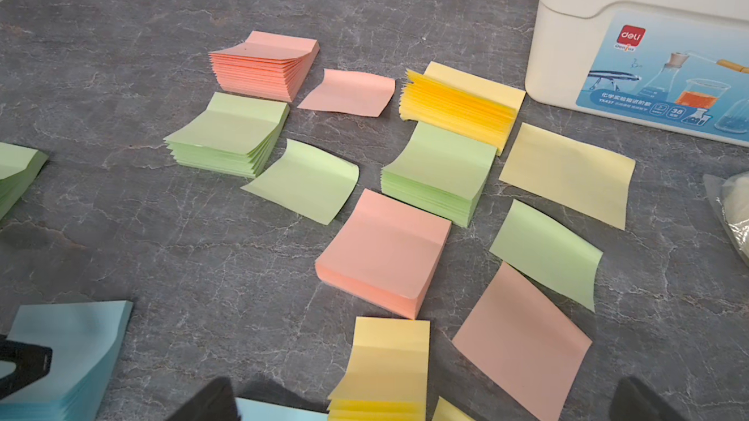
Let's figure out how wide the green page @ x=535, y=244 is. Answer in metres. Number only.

0.05

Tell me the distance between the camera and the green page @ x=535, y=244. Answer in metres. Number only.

0.30

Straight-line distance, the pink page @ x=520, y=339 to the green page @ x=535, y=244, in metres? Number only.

0.07

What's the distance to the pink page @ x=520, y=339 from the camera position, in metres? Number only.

0.27

